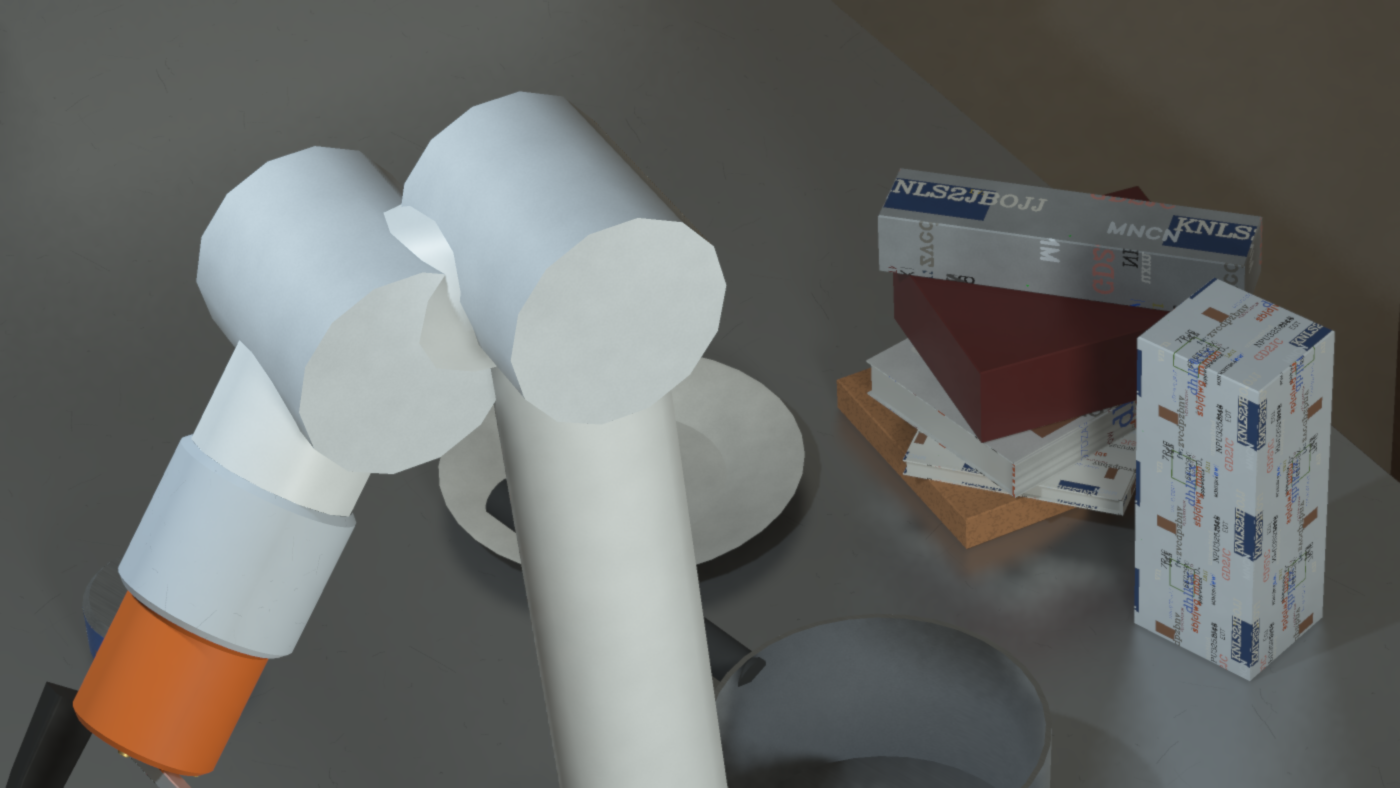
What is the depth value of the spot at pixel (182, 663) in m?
1.73 m.
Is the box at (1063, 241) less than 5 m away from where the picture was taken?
Yes.
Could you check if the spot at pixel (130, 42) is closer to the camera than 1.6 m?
No.
